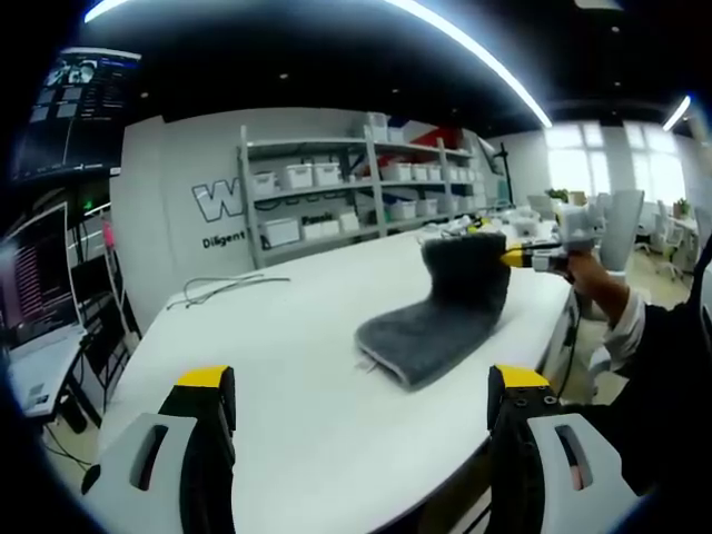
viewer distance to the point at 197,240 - 2.24 m
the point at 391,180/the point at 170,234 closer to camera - the point at 170,234
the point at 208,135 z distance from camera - 2.12 m
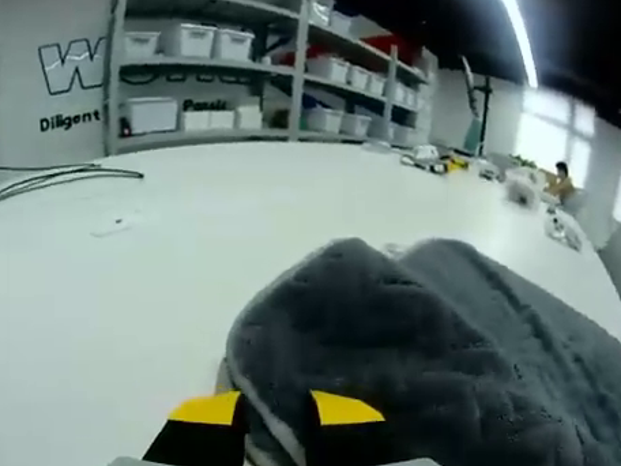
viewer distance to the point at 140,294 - 0.17 m
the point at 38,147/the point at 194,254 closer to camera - the point at 194,254
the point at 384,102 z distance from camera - 3.56 m
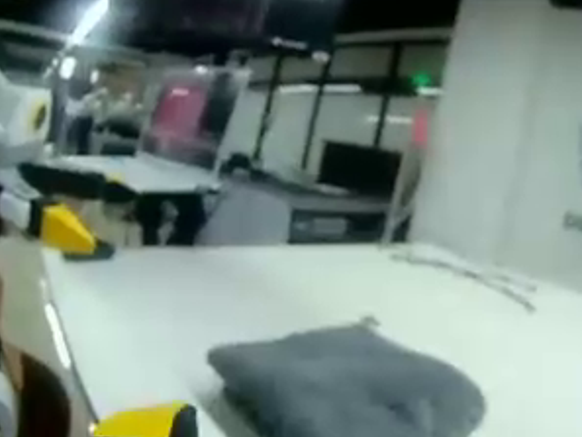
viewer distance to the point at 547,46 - 2.49 m
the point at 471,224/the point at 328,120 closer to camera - the point at 471,224
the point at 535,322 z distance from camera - 0.68 m
